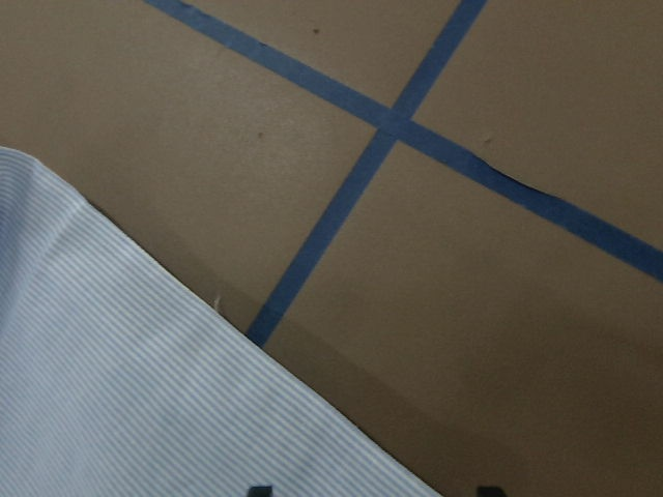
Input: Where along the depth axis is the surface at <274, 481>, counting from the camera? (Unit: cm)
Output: 18.6 cm
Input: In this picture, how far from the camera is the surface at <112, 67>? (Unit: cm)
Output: 25.0 cm
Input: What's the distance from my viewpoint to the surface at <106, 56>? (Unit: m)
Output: 0.253 m
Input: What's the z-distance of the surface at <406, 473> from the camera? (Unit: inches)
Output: 7.0 in
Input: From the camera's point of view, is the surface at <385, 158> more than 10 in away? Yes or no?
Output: No
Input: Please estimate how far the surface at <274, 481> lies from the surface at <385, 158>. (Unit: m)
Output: 0.138 m
